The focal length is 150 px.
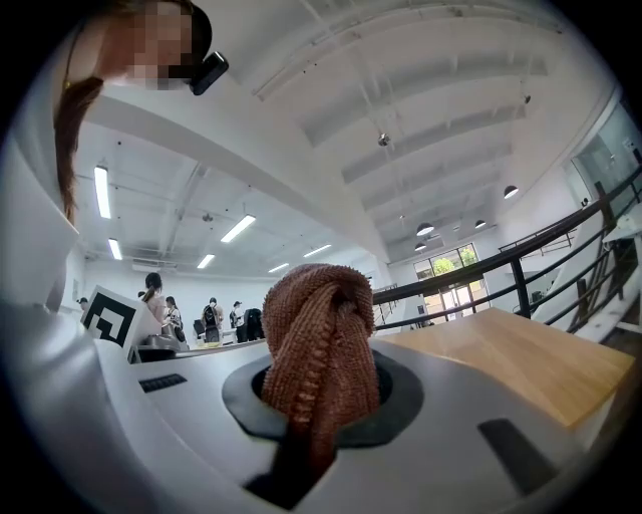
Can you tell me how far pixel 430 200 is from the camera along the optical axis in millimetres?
4549

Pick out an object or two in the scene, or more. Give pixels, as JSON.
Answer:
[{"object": "brown knitted cloth", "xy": [321, 346]}]

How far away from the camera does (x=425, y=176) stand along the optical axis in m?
3.610

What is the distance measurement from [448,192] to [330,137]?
4.444 meters

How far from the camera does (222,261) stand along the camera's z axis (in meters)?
5.804

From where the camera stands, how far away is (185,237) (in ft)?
12.335

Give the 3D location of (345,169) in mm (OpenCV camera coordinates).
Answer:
(492, -2163, 3325)

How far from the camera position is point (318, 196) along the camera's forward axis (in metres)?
2.012

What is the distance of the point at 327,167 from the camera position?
9.482 feet

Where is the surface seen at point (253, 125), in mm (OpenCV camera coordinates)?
(-726, -1346, 1158)

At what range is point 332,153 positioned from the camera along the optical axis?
2.767 metres

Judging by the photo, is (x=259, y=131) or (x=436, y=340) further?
(x=259, y=131)

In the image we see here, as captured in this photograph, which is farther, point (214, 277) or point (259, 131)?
point (214, 277)

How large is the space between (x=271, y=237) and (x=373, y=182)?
152.35 inches

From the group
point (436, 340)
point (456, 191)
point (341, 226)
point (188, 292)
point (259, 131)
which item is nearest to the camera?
point (436, 340)

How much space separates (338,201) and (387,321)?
323.8cm

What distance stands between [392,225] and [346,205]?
3561 mm

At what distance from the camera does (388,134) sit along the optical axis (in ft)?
7.828
